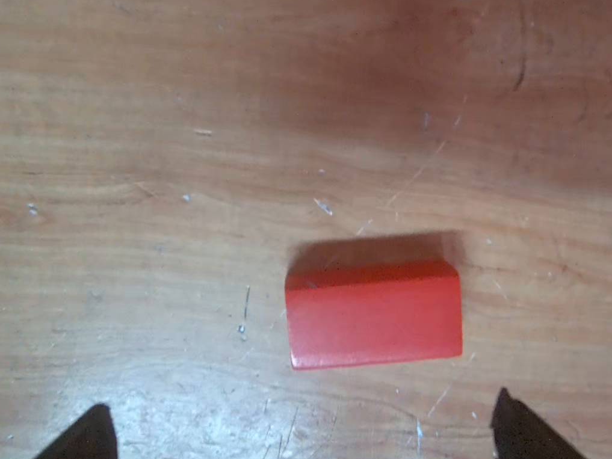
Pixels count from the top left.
Laterally, the laid red block near x=384, y=314 lies away from the gripper tips by 3 cm to the right.
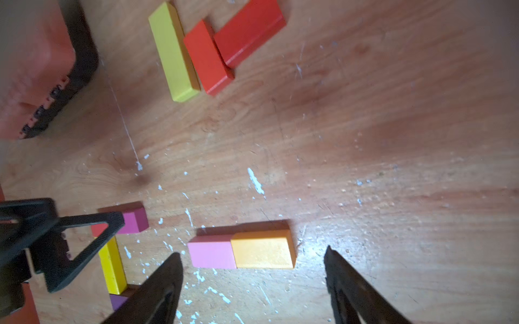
Laterally, the adjoining pink block near x=211, y=247 lies away from the gripper tips by 5 cm to the left.
